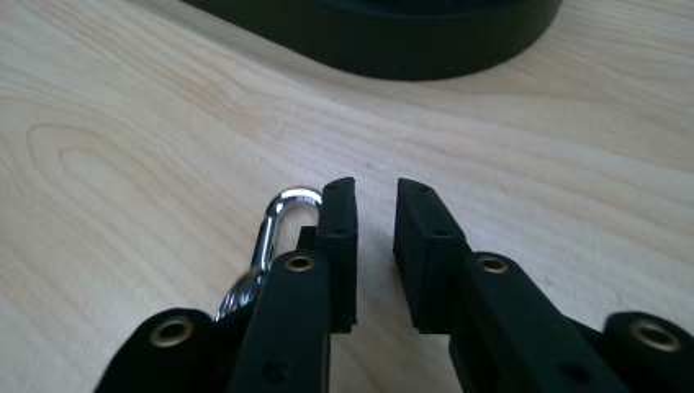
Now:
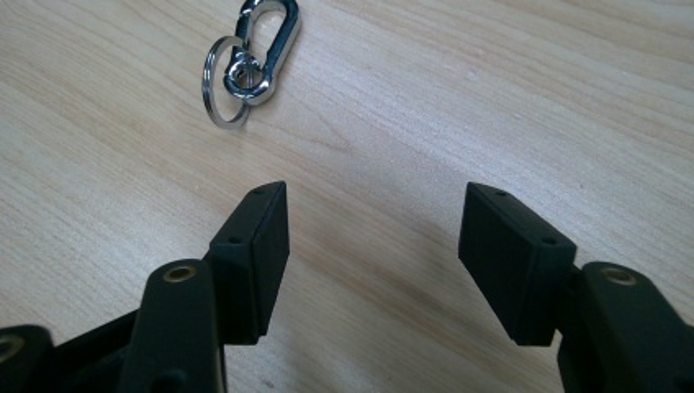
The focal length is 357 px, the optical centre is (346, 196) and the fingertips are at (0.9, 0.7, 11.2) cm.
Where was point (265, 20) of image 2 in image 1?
[294, 218]
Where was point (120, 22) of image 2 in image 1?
[128, 206]
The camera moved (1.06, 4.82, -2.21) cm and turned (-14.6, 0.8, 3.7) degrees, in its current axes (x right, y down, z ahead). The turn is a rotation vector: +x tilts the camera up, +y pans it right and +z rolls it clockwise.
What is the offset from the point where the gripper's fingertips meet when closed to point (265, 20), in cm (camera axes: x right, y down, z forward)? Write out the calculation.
Match in image 1: (294, 218)
Lens distortion: small
Without the rotation = (294, 218) rotated by (14.6, -0.8, -3.7) degrees = (287, 130)
Parallax in y = 130 - 20 = 110 px
Pixels from centre = 130 - 196 = -66 px
Depth = (focal length · move down - pixels from centre · move ahead) / parallax = (357 · 4.82 - (-66) · (-2.21)) / 110 = (1720.74 - 145.86) / 110 = 1574.88 / 110 = 14.3 cm
Right of the camera = (x - centre x) · depth / focal length = (265 - 346) · 14.3 / 357 = -3.2 cm
Down from the camera = (y - centre y) · depth / focal length = (20 - 196) · 14.3 / 357 = -7.0 cm
Offset = (right, down, depth) - fingertips = (-3.2, -7.0, 14.3) - (0.9, 0.7, 11.2) = (-4.1, -7.7, 3.1) cm
Is that point where the fingertips would close? no
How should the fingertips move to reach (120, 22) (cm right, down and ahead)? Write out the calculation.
Match in image 1: (128, 206)
Lens distortion: small
Without the rotation = (128, 206) rotated by (14.6, -0.8, -3.7) degrees = (115, 128)
Parallax in y = 128 - 22 = 106 px
Pixels from centre = 128 - 196 = -68 px
Depth = (focal length · move down - pixels from centre · move ahead) / parallax = (357 · 4.82 - (-68) · (-2.21)) / 106 = (1720.74 - 150.28) / 106 = 1570.46 / 106 = 14.8 cm
Right of the camera ≈ -9.5 cm
Down from the camera ≈ -7.3 cm
Offset = (right, down, depth) - fingertips = (-9.5, -7.3, 14.8) - (0.9, 0.7, 11.2) = (-10.4, -8.0, 3.6) cm
Is that point where the fingertips would close? no
